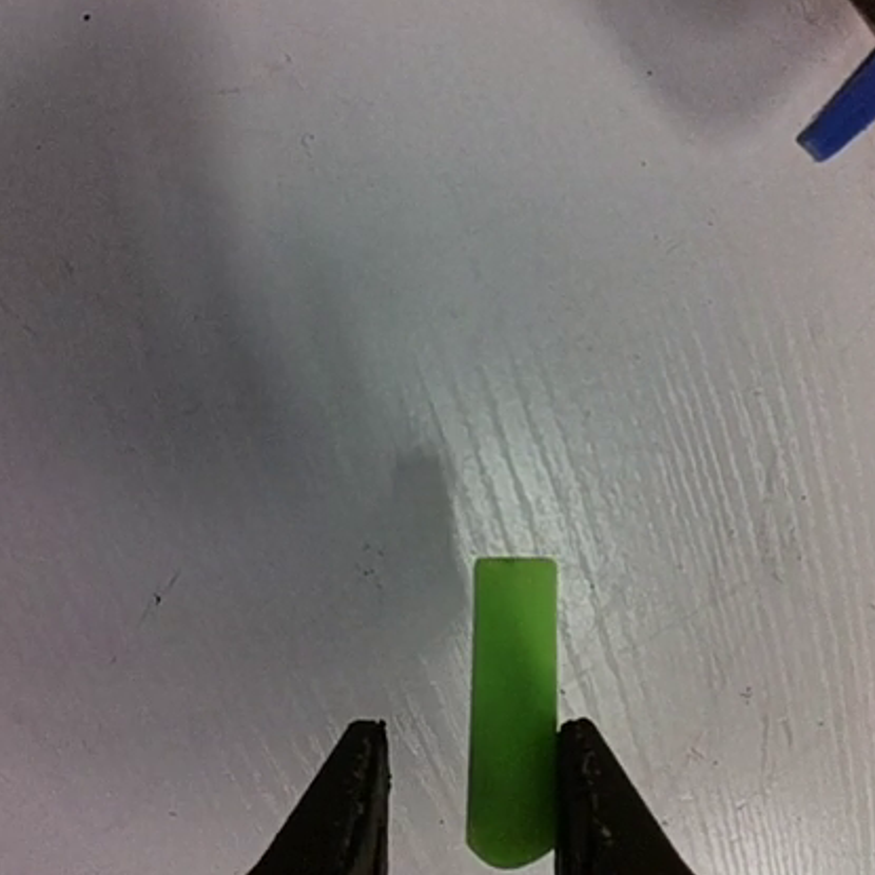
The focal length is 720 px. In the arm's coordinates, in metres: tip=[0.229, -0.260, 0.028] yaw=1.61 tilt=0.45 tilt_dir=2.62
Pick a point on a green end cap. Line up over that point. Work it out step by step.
Green end cap: pixel (513, 694)
Where the gripper would land: (481, 744)
Offset right in the picture ~ 0.003 m
Offset up in the picture ~ 0.013 m
Picture right, in the arm's axes = (cos(yaw), sin(yaw)) = (cos(1.61), sin(1.61)) = (-0.039, 0.999)
Picture up, in the arm's axes = (-sin(yaw), cos(yaw)) = (-0.999, -0.039)
Move = offset right * picture right + offset up * picture up = 0.003 * (-0.039, 0.999) + 0.013 * (-0.999, -0.039) = (-0.013, 0.002) m
New position = tip + move = (0.229, -0.260) + (-0.013, 0.002) = (0.216, -0.258) m
Distance to move = sqrt((-0.013)**2 + 0.002**2) = 0.013 m
Lined up already (within 0.02 m)? 0.013 < 0.02, so yes
